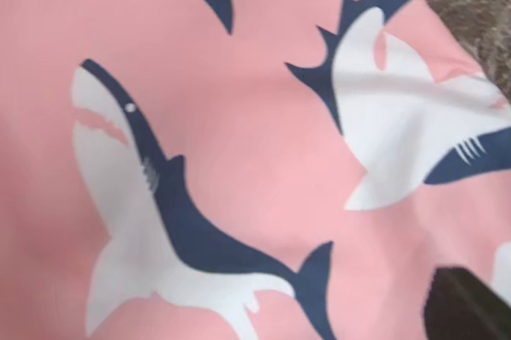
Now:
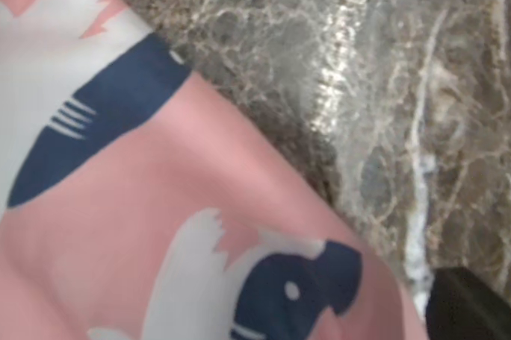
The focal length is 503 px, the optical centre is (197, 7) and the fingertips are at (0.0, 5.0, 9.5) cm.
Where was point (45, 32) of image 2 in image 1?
[463, 96]
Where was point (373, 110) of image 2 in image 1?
out of view
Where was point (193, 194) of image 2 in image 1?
out of view
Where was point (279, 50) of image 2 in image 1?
out of view
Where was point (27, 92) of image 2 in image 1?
[446, 124]
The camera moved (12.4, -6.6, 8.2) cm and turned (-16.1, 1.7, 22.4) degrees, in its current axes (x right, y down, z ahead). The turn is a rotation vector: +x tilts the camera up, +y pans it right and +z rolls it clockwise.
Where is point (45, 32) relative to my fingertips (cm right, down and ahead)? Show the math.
Same point in image 1: (463, 96)
Lens distortion: small
Corrected for the turn = (463, 96) rotated by (16.1, -1.7, -22.4) degrees = (435, -149)
Shift in x = 435 − 45 = 390 px
Pixels from centre = 435 − 197 = 238 px
Depth = (focal length × move right − pixels from centre × move ahead) / shift = (503 × 12.4 − 238 × 8.2) / 390 = (6237.2 − 1951.6) / 390 = 4285.6 / 390 = 11.0 cm
Right of the camera = (x − centre x) × depth / focal length = (45 − 197) × 11.0 / 503 = -3.3 cm
Down from the camera = (y − centre y) × depth / focal length = (32 − 7) × 11.0 / 503 = 0.5 cm
Offset = (right, down, depth) − fingertips = (-3.3, 0.5, 11.0) − (0.0, 5.0, 9.5) = (-3.3, -4.5, 1.5) cm
Between the fingers? no
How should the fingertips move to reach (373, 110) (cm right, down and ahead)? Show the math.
Same point in image 1: out of view, so can't triangulate
Estimated depth ≈ 13.0 cm
Right of the camera ≈ 4.6 cm
Down from the camera ≈ 2.5 cm
Offset = (right, down, depth) − fingertips = (4.6, 2.5, 13.0) − (0.0, 5.0, 9.5) = (4.6, -2.5, 3.5) cm
Between the fingers? no
